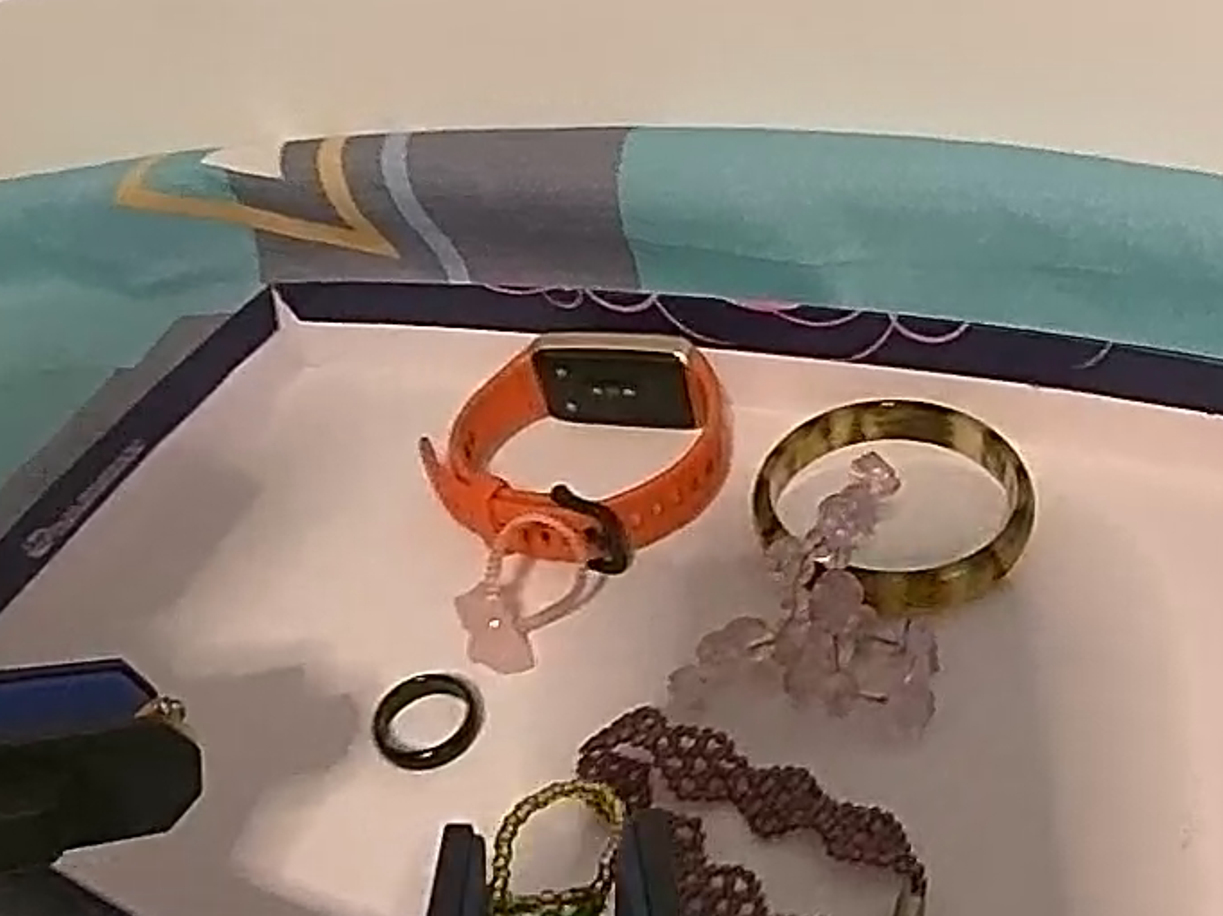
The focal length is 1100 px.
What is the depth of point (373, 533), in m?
0.27
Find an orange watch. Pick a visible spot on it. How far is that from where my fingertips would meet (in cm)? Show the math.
Where the fingertips would meet: at (551, 889), depth: about 12.9 cm
Orange watch: at (581, 377), depth: about 26.9 cm
Ahead = object depth - fingertip depth = 26.9 - 12.9 = 14.0 cm
Right of the fingertips: about 0.9 cm
Down from the fingertips: about -8.8 cm
Total distance = sqrt(ahead^2 + right^2 + down^2) = sqrt(14.0^2 + 0.9^2 + (-8.8)^2) = 16.6 cm
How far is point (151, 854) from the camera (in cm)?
21.3
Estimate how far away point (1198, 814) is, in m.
0.17
